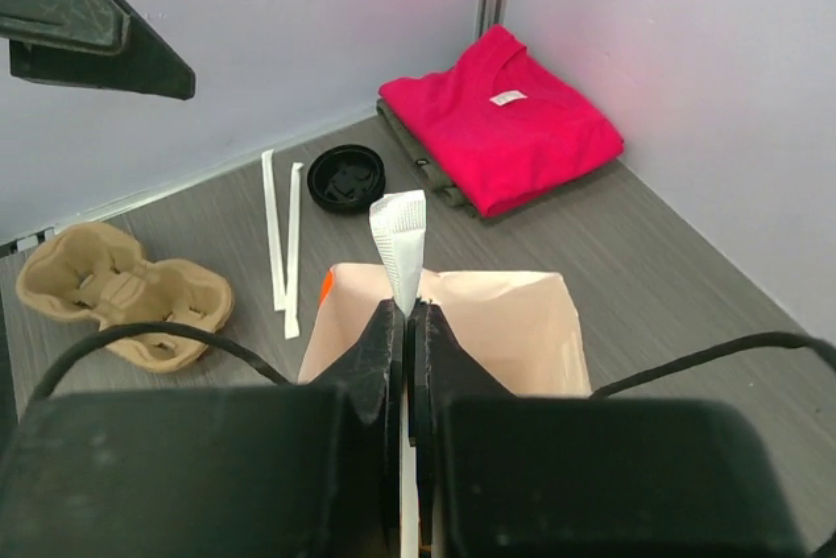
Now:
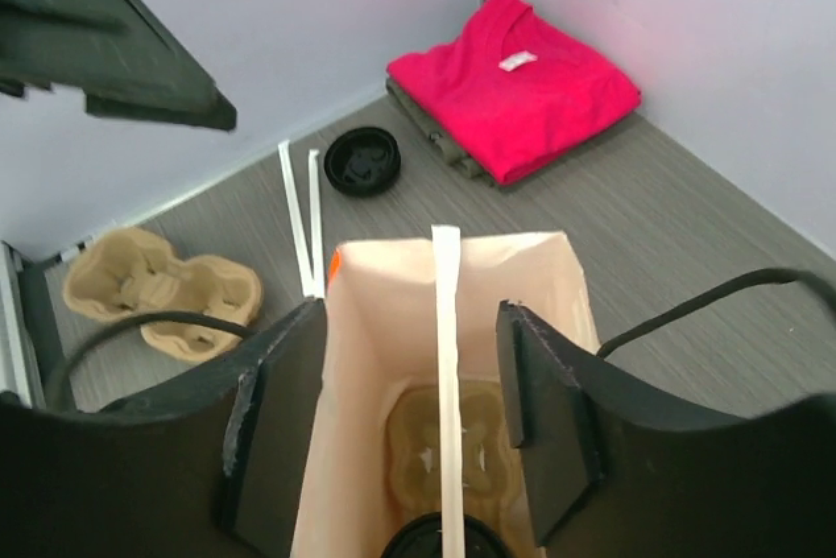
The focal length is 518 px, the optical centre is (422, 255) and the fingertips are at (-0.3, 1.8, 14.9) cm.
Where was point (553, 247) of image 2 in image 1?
[548, 287]
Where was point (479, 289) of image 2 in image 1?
[469, 322]
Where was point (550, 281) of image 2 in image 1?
[541, 320]
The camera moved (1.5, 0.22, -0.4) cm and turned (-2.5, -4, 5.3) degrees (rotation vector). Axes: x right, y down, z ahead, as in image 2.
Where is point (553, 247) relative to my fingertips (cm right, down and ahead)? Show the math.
In image 1: (548, 287)
Lens distortion: small
Without the rotation = (548, 287) rotated by (2.5, 4, -5.3) degrees = (588, 251)
Parallax in x = 588 - 553 = 35 px
Pixels from centre = 588 - 422 = 166 px
Depth = (focal length × move right - pixels from centre × move ahead) / parallax = (518 × 1.5 - 166 × (-0.4)) / 35 = (777 - (-66.4)) / 35 = 843.4 / 35 = 24.1 cm
Right of the camera = (x - centre x) × depth / focal length = (553 - 422) × 24.1 / 518 = 6.1 cm
Down from the camera = (y - centre y) × depth / focal length = (247 - 255) × 24.1 / 518 = -0.4 cm
Offset = (right, down, depth) - fingertips = (6.1, -0.4, 24.1) - (-0.3, 1.8, 14.9) = (6.4, -2.2, 9.2) cm
Between the fingers? no
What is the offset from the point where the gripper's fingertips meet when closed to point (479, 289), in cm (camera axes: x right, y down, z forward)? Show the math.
In image 1: (469, 322)
Lens distortion: small
Without the rotation = (469, 322) rotated by (2.5, 4, -5.3) degrees = (510, 293)
Parallax in x = 510 - 479 = 31 px
Pixels from centre = 510 - 422 = 88 px
Depth = (focal length × move right - pixels from centre × move ahead) / parallax = (518 × 1.5 - 88 × (-0.4)) / 31 = (777 - (-35.2)) / 31 = 812.2 / 31 = 26.2 cm
Right of the camera = (x - centre x) × depth / focal length = (479 - 422) × 26.2 / 518 = 2.9 cm
Down from the camera = (y - centre y) × depth / focal length = (289 - 255) × 26.2 / 518 = 1.7 cm
Offset = (right, down, depth) - fingertips = (2.9, 1.7, 26.2) - (-0.3, 1.8, 14.9) = (3.2, -0.1, 11.3) cm
Between the fingers? no
